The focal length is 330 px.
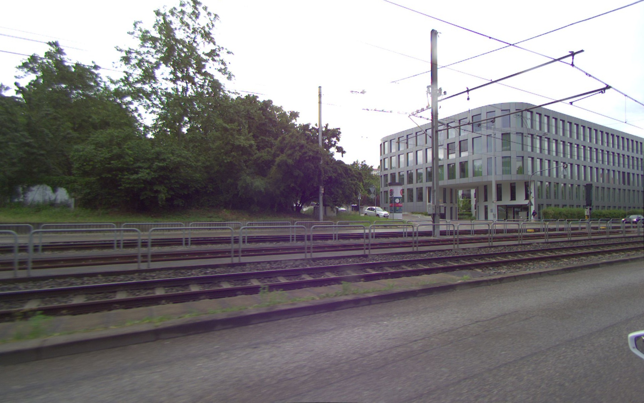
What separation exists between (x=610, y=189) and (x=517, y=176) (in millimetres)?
33077

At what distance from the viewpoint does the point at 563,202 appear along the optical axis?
57242 millimetres

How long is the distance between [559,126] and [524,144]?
11969mm

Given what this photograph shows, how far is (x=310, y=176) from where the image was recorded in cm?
3131

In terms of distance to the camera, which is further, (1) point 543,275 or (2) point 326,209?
(2) point 326,209

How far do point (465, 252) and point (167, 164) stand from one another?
2006 centimetres

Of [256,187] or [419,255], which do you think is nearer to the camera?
[419,255]

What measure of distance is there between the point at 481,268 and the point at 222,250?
26.8ft

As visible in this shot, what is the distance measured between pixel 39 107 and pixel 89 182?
22.1ft

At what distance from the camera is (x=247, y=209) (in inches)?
1087

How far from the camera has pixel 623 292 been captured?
20.0ft

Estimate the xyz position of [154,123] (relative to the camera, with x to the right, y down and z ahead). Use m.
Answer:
(-14.70, -6.67, 28.48)

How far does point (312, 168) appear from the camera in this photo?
26973 mm

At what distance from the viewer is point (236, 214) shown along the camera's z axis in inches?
1027

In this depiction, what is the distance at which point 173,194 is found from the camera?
24.0 m

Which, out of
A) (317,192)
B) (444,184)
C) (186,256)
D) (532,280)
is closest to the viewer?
(532,280)

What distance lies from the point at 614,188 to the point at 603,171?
19.4ft

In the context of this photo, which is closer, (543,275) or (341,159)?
(543,275)

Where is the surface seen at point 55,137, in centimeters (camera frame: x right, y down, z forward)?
(-1952, -461, 2396)

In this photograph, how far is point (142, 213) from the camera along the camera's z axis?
23.4 m

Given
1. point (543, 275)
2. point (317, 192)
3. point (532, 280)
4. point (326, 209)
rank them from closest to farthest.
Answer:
1. point (532, 280)
2. point (543, 275)
3. point (317, 192)
4. point (326, 209)

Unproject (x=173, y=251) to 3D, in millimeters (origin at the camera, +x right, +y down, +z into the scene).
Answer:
(-4912, 1487, 10744)

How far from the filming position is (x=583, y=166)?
2419 inches
